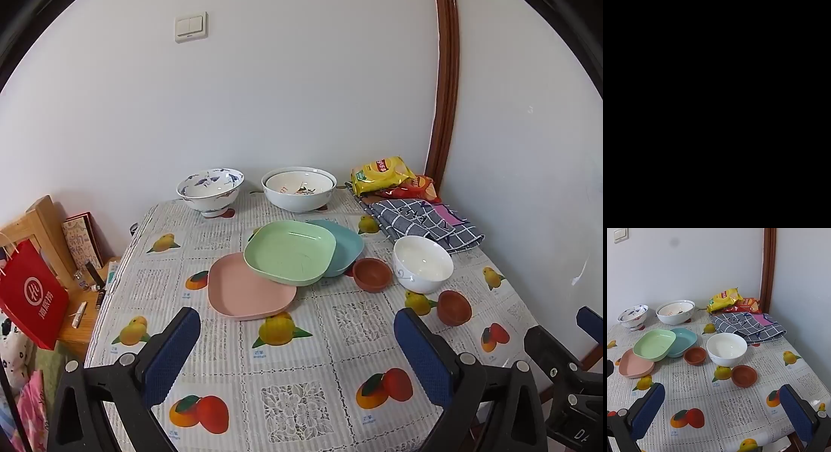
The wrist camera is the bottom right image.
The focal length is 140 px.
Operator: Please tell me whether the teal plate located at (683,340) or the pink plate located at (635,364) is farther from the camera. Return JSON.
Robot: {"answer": "teal plate"}
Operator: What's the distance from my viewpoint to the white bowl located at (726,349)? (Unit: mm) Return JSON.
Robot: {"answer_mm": 451}
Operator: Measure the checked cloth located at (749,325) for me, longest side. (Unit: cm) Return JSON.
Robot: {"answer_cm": 28.0}
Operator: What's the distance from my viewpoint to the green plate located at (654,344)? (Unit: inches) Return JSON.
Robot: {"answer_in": 17.1}
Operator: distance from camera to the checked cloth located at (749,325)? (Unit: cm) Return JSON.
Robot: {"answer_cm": 54.4}
